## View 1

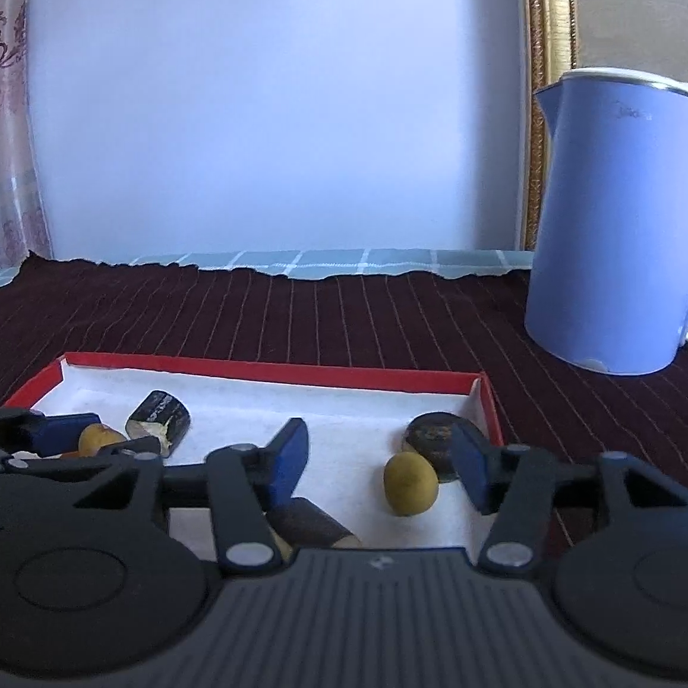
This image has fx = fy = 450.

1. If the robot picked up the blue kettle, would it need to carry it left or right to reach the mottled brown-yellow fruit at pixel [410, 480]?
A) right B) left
B) left
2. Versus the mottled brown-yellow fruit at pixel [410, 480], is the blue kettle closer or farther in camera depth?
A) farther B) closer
A) farther
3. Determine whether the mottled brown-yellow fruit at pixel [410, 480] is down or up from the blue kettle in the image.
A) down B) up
A) down
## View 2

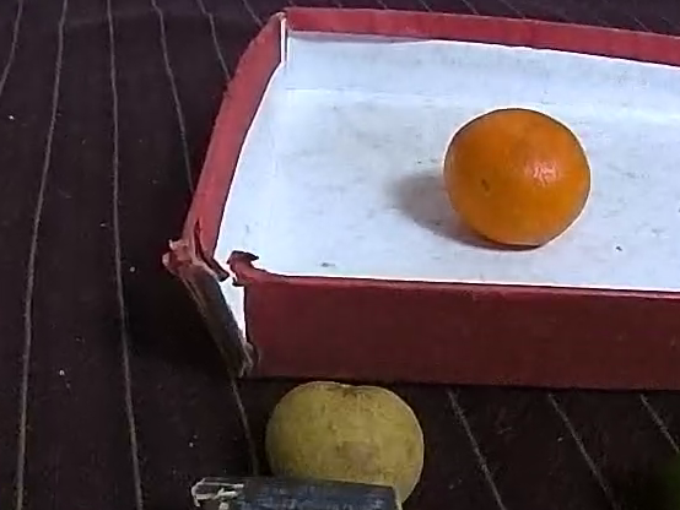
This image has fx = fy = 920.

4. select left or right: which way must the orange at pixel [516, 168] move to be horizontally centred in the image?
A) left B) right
A) left
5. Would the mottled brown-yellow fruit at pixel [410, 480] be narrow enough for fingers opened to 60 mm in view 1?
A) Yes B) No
A) Yes
